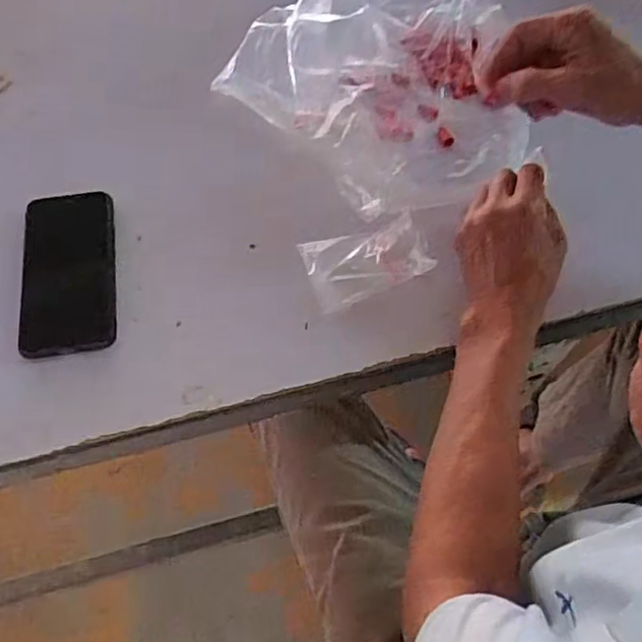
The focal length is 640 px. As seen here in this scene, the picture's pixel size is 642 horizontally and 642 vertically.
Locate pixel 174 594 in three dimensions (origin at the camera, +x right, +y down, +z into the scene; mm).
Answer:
(-266, 496, 1154)

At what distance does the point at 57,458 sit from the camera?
49.5 cm

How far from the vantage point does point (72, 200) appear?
58.7 cm

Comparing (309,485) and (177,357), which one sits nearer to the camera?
(177,357)

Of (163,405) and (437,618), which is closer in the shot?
(437,618)

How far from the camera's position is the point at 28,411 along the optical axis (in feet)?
1.632

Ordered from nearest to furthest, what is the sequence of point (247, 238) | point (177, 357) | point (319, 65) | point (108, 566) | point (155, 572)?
point (177, 357) → point (247, 238) → point (319, 65) → point (108, 566) → point (155, 572)

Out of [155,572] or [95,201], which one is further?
[155,572]

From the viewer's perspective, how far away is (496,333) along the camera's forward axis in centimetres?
49.3

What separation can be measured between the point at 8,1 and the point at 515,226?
0.765 m

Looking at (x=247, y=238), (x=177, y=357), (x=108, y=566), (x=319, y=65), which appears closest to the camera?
(x=177, y=357)

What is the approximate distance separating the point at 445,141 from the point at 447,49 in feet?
0.398

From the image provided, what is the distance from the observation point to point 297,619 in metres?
1.142

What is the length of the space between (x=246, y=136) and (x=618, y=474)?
1.692 ft

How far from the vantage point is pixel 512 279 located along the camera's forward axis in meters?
0.506

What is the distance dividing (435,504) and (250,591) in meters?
0.836

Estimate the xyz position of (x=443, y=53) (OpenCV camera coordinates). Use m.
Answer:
(0.131, -0.287, 0.684)

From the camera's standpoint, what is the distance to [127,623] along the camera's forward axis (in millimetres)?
1138

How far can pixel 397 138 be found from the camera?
2.083 ft

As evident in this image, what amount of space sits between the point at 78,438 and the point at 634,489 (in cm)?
50.9

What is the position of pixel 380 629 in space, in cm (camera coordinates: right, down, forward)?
(4.8, 24.9, 51.4)

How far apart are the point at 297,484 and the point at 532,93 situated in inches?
15.67

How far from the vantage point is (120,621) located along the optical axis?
1137 millimetres
